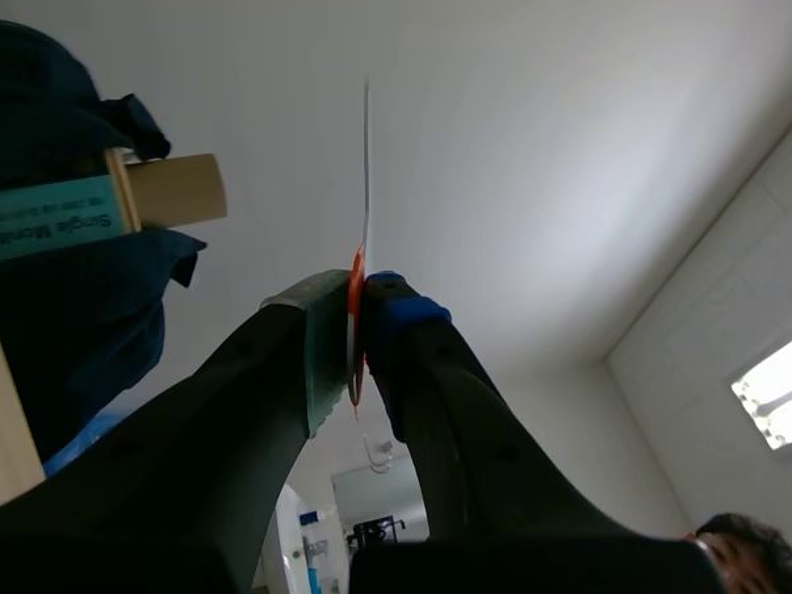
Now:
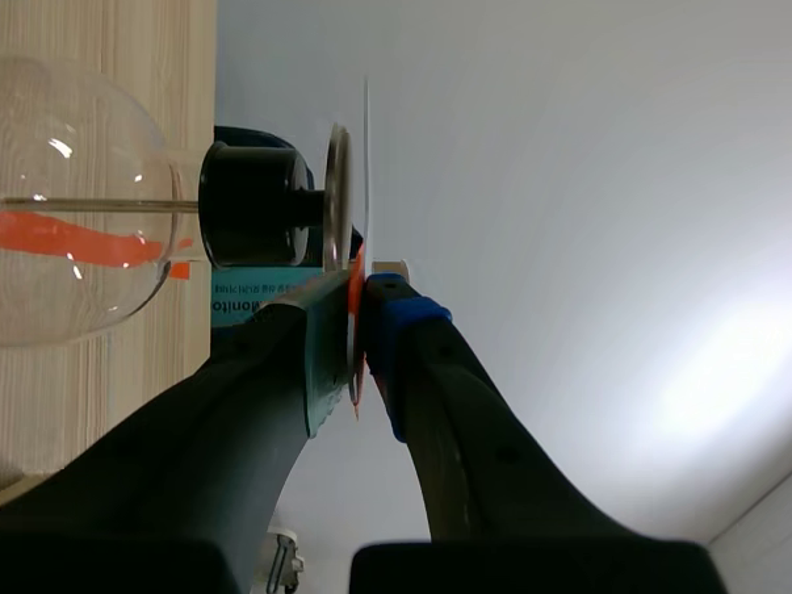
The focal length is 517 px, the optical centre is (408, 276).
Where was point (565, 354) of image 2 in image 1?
[446, 217]
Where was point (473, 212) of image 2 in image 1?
[316, 83]
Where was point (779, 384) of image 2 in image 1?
[647, 211]
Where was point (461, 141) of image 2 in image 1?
[281, 2]
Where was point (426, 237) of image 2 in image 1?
[272, 119]
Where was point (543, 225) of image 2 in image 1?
[394, 87]
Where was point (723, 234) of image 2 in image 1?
[576, 72]
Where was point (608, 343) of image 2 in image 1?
[486, 199]
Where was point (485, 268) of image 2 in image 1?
[345, 143]
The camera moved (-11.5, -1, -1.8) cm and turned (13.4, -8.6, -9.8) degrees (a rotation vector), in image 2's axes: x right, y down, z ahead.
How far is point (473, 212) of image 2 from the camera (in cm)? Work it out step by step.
In image 1: (316, 83)
Lens distortion: small
Corrected for the turn = (316, 83) rotated by (-13.4, 8.6, 9.8) degrees = (419, 207)
Shift in x = 419 - 473 = -54 px
Pixels from centre = 419 - 408 = 11 px
Depth = (focal length · move right - pixels from centre · move ahead) / shift = (517 · (-11.5) - 11 · (-1.8)) / (-54) = (-5945.5 - (-19.8)) / (-54) = -5925.7 / (-54) = 109.7 cm
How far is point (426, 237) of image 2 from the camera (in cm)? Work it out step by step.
In image 1: (272, 119)
Lens distortion: small
Corrected for the turn = (272, 119) rotated by (-13.4, 8.6, 9.8) degrees = (373, 233)
Shift in x = 373 - 426 = -53 px
Pixels from centre = 373 - 408 = -35 px
Depth = (focal length · move right - pixels from centre · move ahead) / shift = (517 · (-11.5) - (-35) · (-1.8)) / (-53) = (-5945.5 - 63) / (-53) = -6008.5 / (-53) = 113.4 cm
